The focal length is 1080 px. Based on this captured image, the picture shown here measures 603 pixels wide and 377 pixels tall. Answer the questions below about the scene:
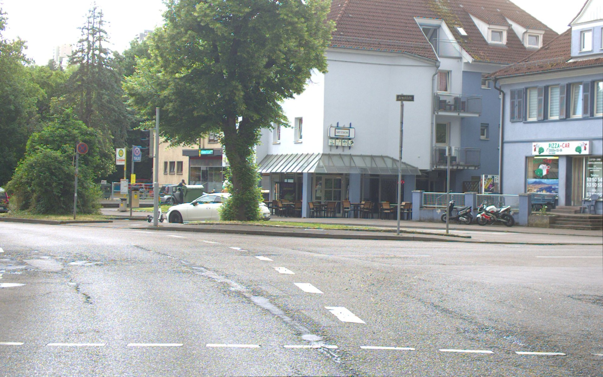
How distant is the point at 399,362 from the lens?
914cm

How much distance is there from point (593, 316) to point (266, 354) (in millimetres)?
5677

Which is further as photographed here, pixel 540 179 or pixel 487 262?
pixel 540 179

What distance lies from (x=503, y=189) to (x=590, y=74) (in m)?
7.30

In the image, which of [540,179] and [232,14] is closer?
[232,14]

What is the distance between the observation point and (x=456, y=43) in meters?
61.2

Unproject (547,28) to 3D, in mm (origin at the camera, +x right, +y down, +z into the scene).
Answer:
(14377, -9023, 62472)

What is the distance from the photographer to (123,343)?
9865 mm

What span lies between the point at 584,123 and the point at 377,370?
4260 centimetres

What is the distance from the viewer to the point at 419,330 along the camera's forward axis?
1126cm

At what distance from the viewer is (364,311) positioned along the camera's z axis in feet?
41.9

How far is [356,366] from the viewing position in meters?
8.93

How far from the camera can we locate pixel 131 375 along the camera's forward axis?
8.16m

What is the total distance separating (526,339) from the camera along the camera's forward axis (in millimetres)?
10869

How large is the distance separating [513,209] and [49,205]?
19.8 meters

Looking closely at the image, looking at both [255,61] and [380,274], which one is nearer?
[380,274]

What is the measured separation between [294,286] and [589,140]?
35.8 metres

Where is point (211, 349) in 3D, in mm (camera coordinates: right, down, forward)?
(-787, 1454, 9586)

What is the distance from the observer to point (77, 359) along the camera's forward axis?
8941 mm

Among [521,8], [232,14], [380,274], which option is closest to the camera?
[380,274]

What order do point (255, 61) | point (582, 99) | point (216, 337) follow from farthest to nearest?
point (582, 99), point (255, 61), point (216, 337)

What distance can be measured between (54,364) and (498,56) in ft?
176

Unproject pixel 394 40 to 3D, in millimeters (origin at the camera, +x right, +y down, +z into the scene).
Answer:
(5131, -7744, 58019)
